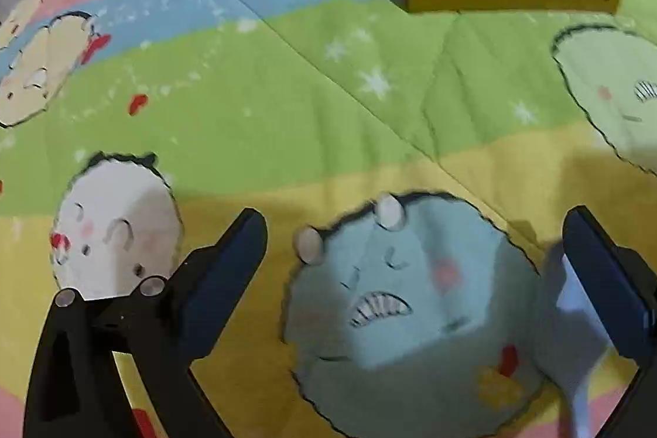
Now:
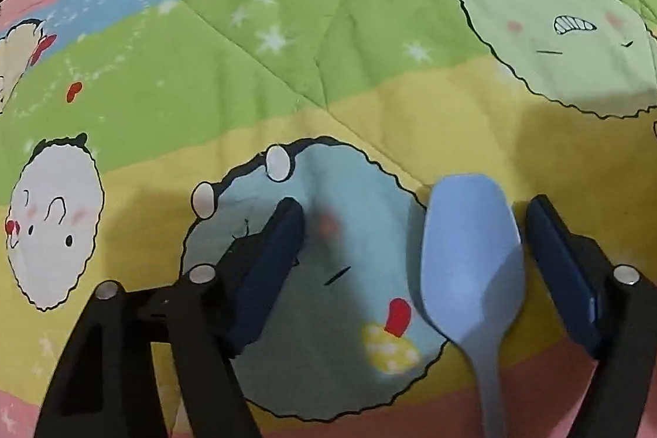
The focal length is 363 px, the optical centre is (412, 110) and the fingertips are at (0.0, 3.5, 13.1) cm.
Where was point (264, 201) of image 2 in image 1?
[375, 249]
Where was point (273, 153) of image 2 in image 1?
[385, 203]
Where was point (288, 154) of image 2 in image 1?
[401, 204]
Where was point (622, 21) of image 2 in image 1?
out of view
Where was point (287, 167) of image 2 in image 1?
[400, 218]
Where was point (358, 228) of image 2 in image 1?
[474, 280]
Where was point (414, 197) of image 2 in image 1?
[522, 253]
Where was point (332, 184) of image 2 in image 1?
[451, 238]
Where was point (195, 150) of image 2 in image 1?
[295, 191]
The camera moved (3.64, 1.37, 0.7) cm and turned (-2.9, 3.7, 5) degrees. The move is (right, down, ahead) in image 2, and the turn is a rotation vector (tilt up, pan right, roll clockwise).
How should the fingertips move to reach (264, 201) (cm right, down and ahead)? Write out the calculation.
Match in image 1: (375, 249)
Lens distortion: too large to triangulate
Depth ≈ 11.9 cm
Right of the camera ≈ -5.3 cm
Down from the camera ≈ 3.2 cm
From the fingertips = (right, down, depth) − fingertips = (-5.3, 3.2, 11.9) − (0.0, 3.5, 13.1) = (-5.3, -0.3, -1.2) cm
If I closed now, would that point be between the fingertips? no
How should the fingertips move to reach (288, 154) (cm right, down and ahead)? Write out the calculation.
Match in image 1: (401, 204)
Lens distortion: small
Corrected for the turn = (401, 204) rotated by (2.9, -3.7, -5) degrees = (385, 187)
Shift in x = 385 − 288 = 97 px
Pixels from centre = 385 − 412 = -27 px
Depth = (focal length × move right − pixels from centre × move ahead) / shift = (363 × 3.64 − (-27) × 0.7) / 97 = (1321.32 − (-18.9)) / 97 = 1340.22 / 97 = 13.8 cm
Right of the camera ≈ -4.9 cm
Down from the camera ≈ 1.7 cm
From the fingertips = (right, down, depth) − fingertips = (-4.9, 1.7, 13.8) − (0.0, 3.5, 13.1) = (-4.9, -1.8, 0.7) cm
If I closed now, would that point be between the fingertips? maybe
